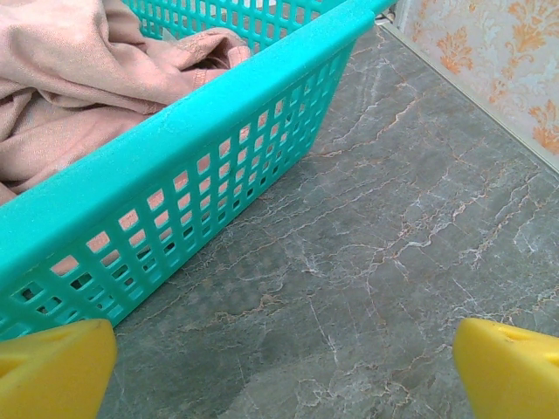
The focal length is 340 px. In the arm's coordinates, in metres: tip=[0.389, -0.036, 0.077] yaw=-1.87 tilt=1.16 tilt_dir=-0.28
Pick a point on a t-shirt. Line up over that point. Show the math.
T-shirt: pixel (70, 70)
Where the gripper would land: (291, 388)
Offset right in the image ≈ -0.099 m
Offset up in the image ≈ 0.116 m
Image right, in the arm's axes = (cos(yaw), sin(yaw)) = (cos(-1.87), sin(-1.87)) = (-0.295, -0.956)
Image up, in the arm's axes = (-sin(yaw), cos(yaw)) = (0.956, -0.295)
Move = offset right × image right + offset up × image up = -0.099 × (-0.295, -0.956) + 0.116 × (0.956, -0.295) = (0.140, 0.060) m
New position = tip + move = (0.389, -0.036) + (0.140, 0.060) = (0.529, 0.024) m
Length of the move = √(0.140² + 0.060²) = 0.152 m
Lined up before moving (within 0.02 m)? 0.152 ≥ 0.02, so no
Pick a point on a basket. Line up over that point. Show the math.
Basket: pixel (218, 131)
Where the gripper would land: (291, 388)
Offset right in the image ≈ -0.016 m
Offset up in the image ≈ 0.040 m
Image right, in the arm's axes = (cos(yaw), sin(yaw)) = (cos(-1.87), sin(-1.87)) = (-0.295, -0.956)
Image up, in the arm's axes = (-sin(yaw), cos(yaw)) = (0.956, -0.295)
Move = offset right × image right + offset up × image up = -0.016 × (-0.295, -0.956) + 0.040 × (0.956, -0.295) = (0.043, 0.003) m
New position = tip + move = (0.389, -0.036) + (0.043, 0.003) = (0.432, -0.033) m
Length of the move = √(0.043² + 0.003²) = 0.043 m
Lined up before moving (within 0.02 m)? 0.043 ≥ 0.02, so no
